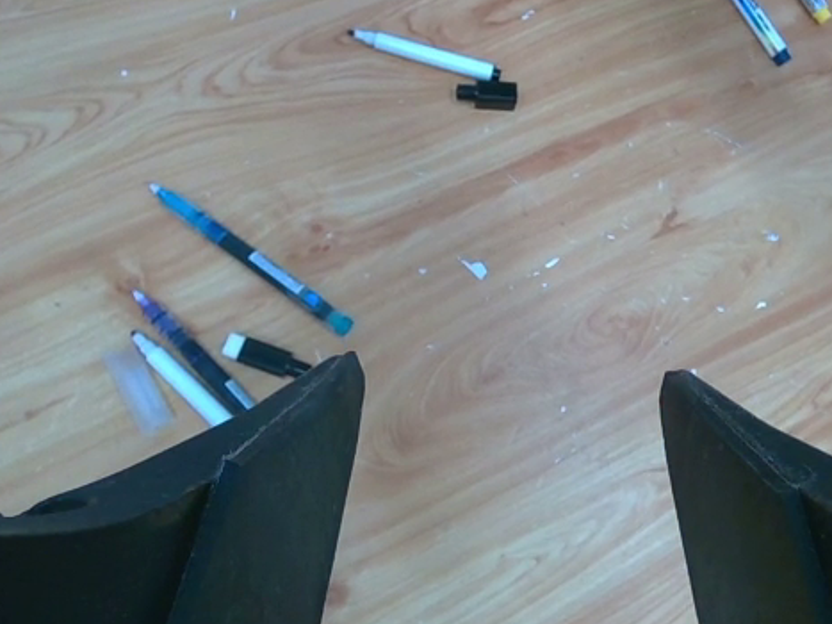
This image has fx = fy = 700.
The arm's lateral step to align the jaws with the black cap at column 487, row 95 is 18 mm to the left.
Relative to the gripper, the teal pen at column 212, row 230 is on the left.
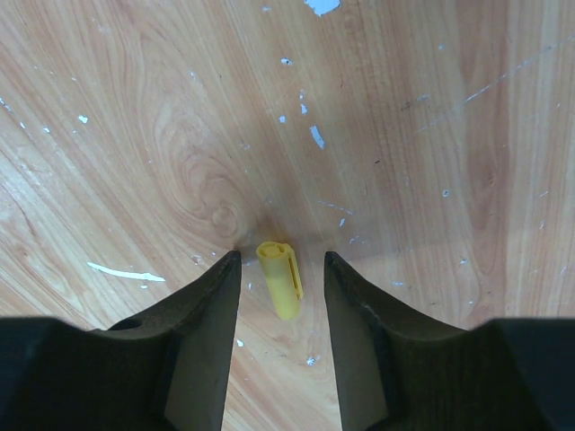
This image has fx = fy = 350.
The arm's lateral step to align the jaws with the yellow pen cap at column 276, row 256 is 3 mm to the right.
